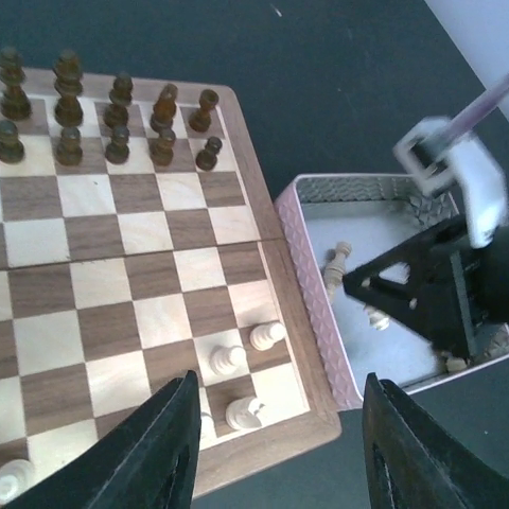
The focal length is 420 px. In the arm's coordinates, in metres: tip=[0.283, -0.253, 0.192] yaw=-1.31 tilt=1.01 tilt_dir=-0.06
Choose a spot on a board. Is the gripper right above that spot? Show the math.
Board: at (95, 278)
Going straight down, the gripper lands at: (151, 441)
Error right in the image ≈ -0.045 m
Error up in the image ≈ 0.086 m
Image right, in the arm's axes = (cos(yaw), sin(yaw)) = (cos(-1.31), sin(-1.31)) = (0.258, -0.966)
Image up, in the arm's axes = (-sin(yaw), cos(yaw)) = (0.966, 0.258)
Move = error right · image right + error up · image up = -0.045 · (0.258, -0.966) + 0.086 · (0.966, 0.258) = (0.071, 0.066) m
New position = tip + move = (0.283, -0.253) + (0.071, 0.066) = (0.354, -0.187) m
Distance to move = √(0.071² + 0.066²) = 0.097 m
Lined up (within 0.02 m)? 0.097 ≥ 0.02, so no
